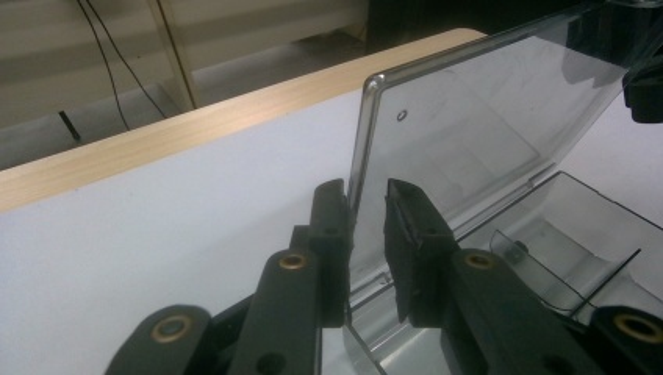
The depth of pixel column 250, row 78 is 1.71m.
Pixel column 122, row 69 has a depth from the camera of 1.21m.
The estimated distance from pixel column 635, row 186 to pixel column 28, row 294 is 0.46m.
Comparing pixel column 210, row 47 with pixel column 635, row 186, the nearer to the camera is pixel column 635, row 186.
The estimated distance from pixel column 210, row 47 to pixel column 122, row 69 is 0.33m.
